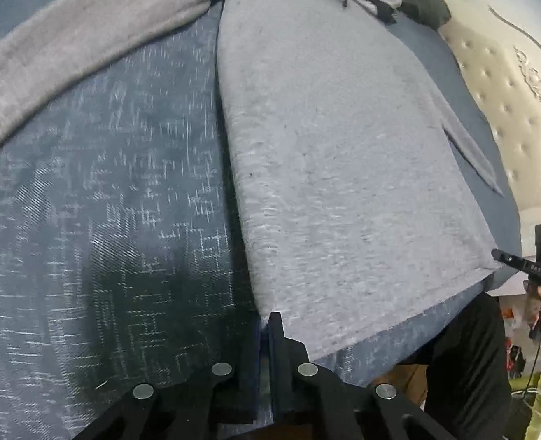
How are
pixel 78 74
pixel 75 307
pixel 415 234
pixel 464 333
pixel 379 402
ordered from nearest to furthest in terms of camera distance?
pixel 379 402 → pixel 75 307 → pixel 78 74 → pixel 415 234 → pixel 464 333

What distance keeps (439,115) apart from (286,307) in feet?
1.711

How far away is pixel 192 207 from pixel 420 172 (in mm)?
276

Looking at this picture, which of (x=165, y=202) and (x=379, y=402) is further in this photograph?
(x=165, y=202)

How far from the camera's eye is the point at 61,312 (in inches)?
3.50

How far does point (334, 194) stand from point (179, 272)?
5.10 inches

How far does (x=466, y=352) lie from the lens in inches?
11.72

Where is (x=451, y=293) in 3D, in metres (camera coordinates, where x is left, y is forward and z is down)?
(-0.227, 0.246, 0.083)

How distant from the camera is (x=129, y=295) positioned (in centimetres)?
11.4

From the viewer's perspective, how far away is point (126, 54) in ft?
0.489

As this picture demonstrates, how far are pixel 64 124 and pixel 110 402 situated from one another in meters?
0.171

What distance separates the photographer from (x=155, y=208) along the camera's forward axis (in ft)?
0.448

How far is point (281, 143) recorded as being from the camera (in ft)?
0.602

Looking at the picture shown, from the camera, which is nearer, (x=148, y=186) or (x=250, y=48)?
(x=148, y=186)

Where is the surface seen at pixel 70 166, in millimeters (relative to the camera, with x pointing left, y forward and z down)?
(117, 113, -36)

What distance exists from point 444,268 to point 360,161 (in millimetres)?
169

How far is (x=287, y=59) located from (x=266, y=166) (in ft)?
0.442

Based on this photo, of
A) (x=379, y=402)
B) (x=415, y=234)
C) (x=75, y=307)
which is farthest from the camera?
(x=415, y=234)

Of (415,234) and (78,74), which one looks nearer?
(78,74)

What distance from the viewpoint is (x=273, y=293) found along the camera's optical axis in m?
0.148

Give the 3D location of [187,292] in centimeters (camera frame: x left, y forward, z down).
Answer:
(4.6, 13.2, 4.0)

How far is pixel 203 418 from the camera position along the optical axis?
56 millimetres

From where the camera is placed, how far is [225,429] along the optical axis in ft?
0.398
